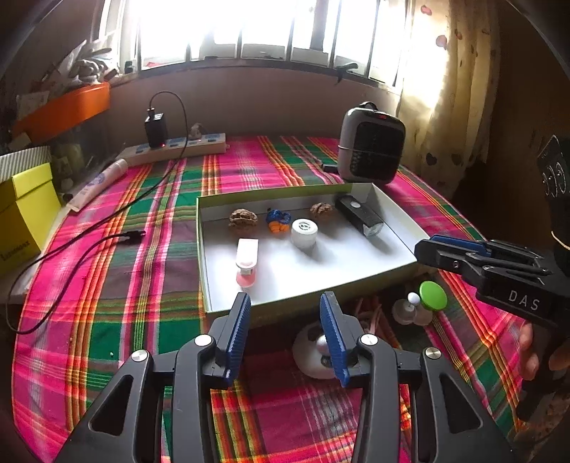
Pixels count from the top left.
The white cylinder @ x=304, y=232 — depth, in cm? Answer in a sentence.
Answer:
The depth of the white cylinder @ x=304, y=232 is 22.2 centimetres.
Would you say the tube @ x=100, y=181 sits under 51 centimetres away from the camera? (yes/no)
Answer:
Yes
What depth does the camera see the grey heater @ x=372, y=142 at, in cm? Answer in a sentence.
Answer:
The distance from the camera to the grey heater @ x=372, y=142 is 31.2 centimetres.
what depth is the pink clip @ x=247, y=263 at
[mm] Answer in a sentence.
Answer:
Along the camera's viewing axis, the pink clip @ x=247, y=263 is 174 millimetres out.
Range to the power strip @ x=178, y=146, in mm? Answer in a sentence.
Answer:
In camera coordinates, the power strip @ x=178, y=146 has a depth of 386 millimetres.
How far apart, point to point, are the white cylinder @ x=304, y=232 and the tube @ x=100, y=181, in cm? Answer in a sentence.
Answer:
The direct distance between the white cylinder @ x=304, y=232 and the tube @ x=100, y=181 works out to 36.3 centimetres.
